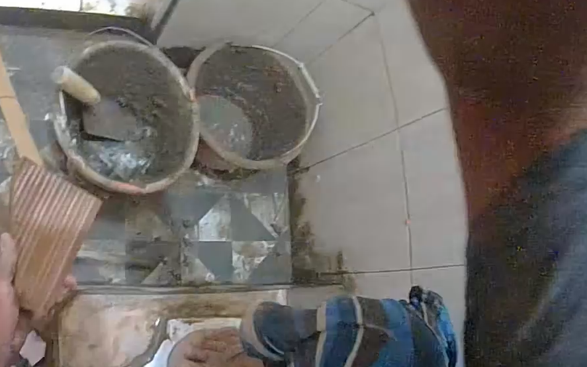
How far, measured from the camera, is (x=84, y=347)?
52.2cm

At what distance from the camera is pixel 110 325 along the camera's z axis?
0.553m

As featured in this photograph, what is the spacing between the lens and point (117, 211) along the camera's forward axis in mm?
816

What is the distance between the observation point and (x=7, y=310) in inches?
12.76

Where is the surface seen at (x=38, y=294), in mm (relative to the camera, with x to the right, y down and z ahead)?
(-273, 128, 372)

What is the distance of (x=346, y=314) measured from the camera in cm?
30.3

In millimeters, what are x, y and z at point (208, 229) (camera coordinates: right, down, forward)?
(-195, 108, 932)

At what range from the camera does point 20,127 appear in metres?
0.718

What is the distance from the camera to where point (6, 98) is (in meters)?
0.707

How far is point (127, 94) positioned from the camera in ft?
2.637

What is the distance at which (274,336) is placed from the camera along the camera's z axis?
37.0 cm

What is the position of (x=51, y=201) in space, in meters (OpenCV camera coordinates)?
(-0.255, 0.022, 0.379)
